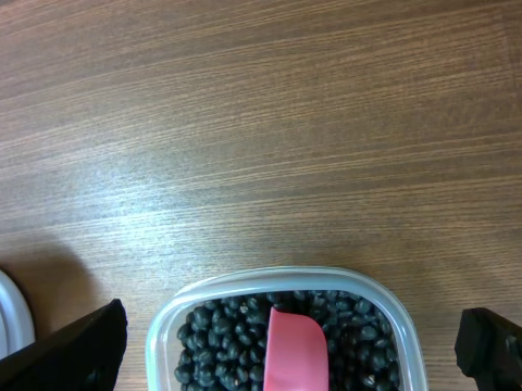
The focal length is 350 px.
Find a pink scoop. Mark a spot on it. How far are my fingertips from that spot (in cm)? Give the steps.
Where the fingertips would meet: at (297, 324), depth ≈ 9.5 cm
Pink scoop: at (297, 347), depth ≈ 19.4 cm
Ahead = object depth - fingertip depth = 19.4 - 9.5 = 9.9 cm
Right of the fingertips ≈ 0.0 cm
Down from the fingertips ≈ 4.9 cm
Straight-line distance = sqrt(ahead^2 + right^2 + down^2) = sqrt(9.9^2 + 0.0^2 + 4.9^2) = 11.0 cm
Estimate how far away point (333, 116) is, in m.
0.26
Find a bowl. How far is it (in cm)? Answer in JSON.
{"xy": [277, 278], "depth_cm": 19.9}
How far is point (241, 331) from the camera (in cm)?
21.2
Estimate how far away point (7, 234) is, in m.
0.34
